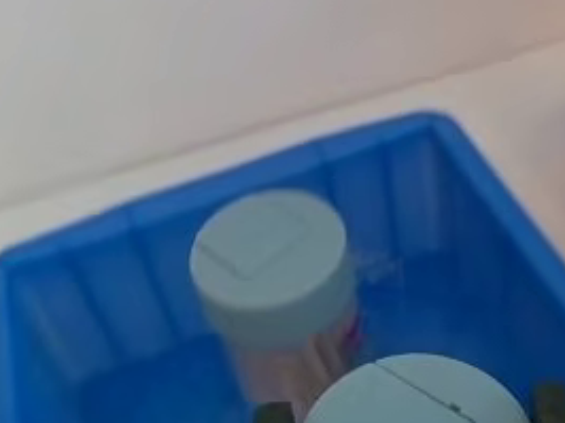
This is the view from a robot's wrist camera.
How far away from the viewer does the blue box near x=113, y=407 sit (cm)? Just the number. 30.6
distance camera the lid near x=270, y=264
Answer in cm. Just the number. 24.6
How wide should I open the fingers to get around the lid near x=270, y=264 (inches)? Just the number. 1.8
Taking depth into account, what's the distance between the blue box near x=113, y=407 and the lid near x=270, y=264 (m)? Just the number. 0.107
